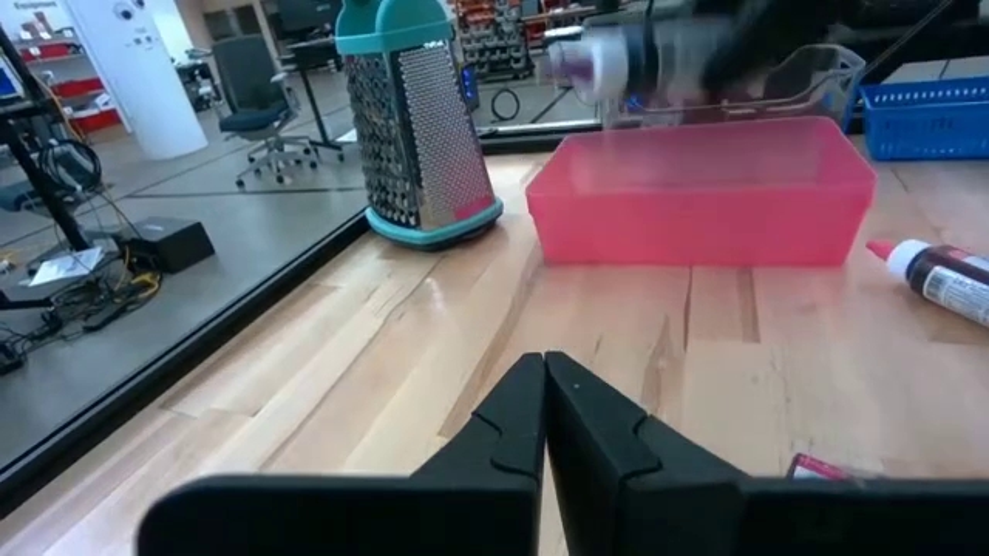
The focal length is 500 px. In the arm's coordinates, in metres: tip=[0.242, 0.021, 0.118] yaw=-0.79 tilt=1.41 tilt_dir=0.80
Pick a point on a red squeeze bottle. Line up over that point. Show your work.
Red squeeze bottle: at (943, 271)
Where the gripper would land: below the image
Offset right in the image ≈ 0.244 m
Offset up in the image ≈ 0.178 m
Image right, in the arm's axes = (cos(yaw), sin(yaw)) = (cos(-0.79), sin(-0.79)) = (0.704, -0.710)
Image up, in the arm's axes = (-sin(yaw), cos(yaw)) = (0.710, 0.704)
Move = offset right × image right + offset up × image up = 0.244 × (0.704, -0.710) + 0.178 × (0.710, 0.704) = (0.298, -0.048) m
Goal = tip + move = (0.242, 0.021) + (0.298, -0.048) = (0.540, -0.027) m
Distance to move = √(0.298² + (-0.048)²) = 0.302 m
Already lined up (within 0.02 m)? 0.302 ≥ 0.02, so no
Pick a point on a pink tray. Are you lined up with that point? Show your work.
Pink tray: at (744, 193)
Where the gripper would land: below the image
Offset right in the image ≈ 0.150 m
Offset up in the image ≈ 0.244 m
Image right, in the arm's axes = (cos(yaw), sin(yaw)) = (cos(-0.79), sin(-0.79)) = (0.704, -0.710)
Image up, in the arm's axes = (-sin(yaw), cos(yaw)) = (0.710, 0.704)
Move = offset right × image right + offset up × image up = 0.150 × (0.704, -0.710) + 0.244 × (0.710, 0.704) = (0.279, 0.065) m
Goal = tip + move = (0.242, 0.021) + (0.279, 0.065) = (0.521, 0.086) m
Distance to move = √(0.279² + 0.065²) = 0.286 m
Lined up (within 0.02 m)? 0.286 ≥ 0.02, so no
